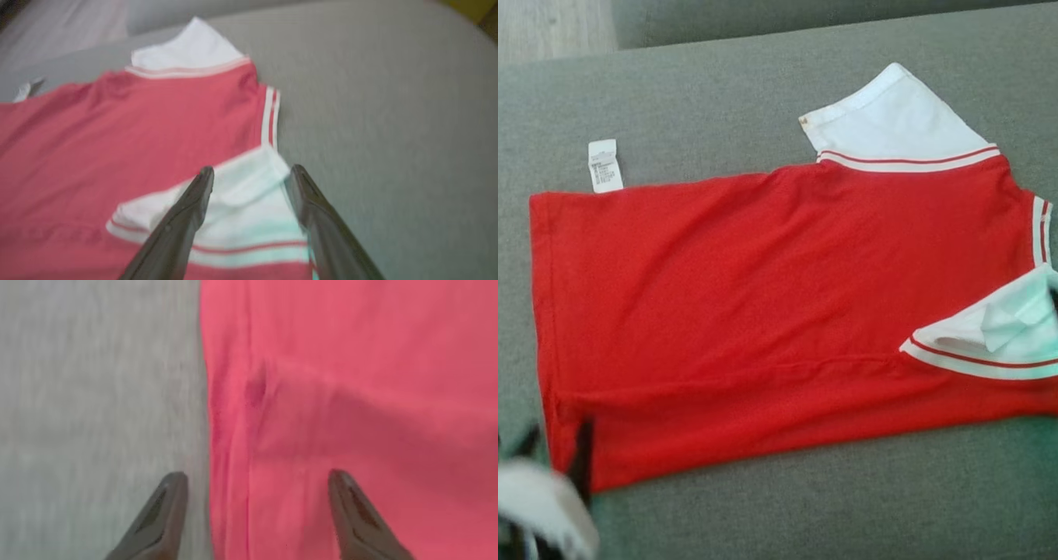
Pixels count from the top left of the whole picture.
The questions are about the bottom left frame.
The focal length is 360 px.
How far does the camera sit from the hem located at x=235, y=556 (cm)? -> 9.9 centimeters.
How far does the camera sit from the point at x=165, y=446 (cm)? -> 10.6 centimeters.
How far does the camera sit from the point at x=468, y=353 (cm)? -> 14.4 centimeters.
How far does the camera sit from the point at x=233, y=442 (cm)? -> 11.0 centimeters.
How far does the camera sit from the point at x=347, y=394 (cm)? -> 11.5 centimeters.
